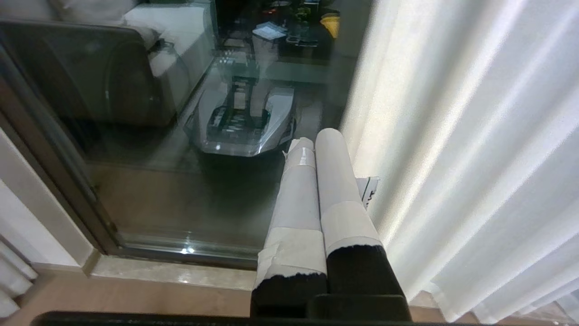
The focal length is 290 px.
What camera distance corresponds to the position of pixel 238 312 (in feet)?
3.694

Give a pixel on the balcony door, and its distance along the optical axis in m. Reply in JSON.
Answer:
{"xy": [136, 181], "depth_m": 0.971}

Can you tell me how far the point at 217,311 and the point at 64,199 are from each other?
0.683 m

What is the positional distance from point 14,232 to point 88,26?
831mm

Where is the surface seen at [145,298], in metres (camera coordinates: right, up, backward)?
(-0.575, -0.528, -1.158)

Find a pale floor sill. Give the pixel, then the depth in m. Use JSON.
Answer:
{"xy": [181, 271], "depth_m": 1.230}

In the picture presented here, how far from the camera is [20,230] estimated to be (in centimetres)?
99.2

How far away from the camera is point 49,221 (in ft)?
3.241

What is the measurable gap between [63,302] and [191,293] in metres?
0.489

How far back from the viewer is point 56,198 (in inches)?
38.95

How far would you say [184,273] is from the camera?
1224 mm

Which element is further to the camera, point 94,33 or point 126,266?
point 126,266

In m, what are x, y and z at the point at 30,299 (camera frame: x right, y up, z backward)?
(-1.012, -0.521, -1.133)

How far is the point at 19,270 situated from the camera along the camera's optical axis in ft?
3.611

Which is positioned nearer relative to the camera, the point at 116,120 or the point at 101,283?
the point at 116,120

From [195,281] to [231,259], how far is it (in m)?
0.172

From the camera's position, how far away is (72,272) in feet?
3.936

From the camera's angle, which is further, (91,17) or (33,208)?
(33,208)

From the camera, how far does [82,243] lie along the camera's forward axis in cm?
116.0
